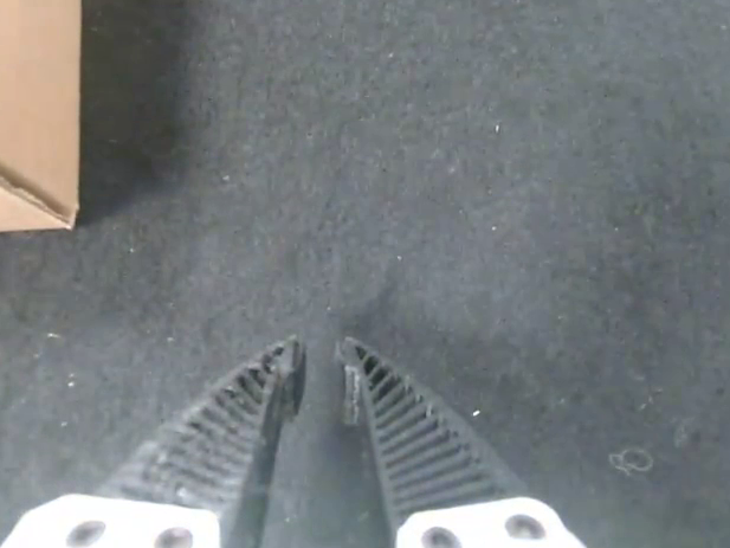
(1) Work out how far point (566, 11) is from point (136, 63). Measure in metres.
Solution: 0.127 metres.
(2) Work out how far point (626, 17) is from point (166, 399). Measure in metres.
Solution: 0.172 metres.
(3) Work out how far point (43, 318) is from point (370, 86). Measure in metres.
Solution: 0.108 metres.
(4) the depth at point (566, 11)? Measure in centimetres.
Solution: 16.2 centimetres.
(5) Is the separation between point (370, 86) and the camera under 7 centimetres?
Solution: No.
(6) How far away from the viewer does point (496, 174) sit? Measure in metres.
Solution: 0.154 metres.
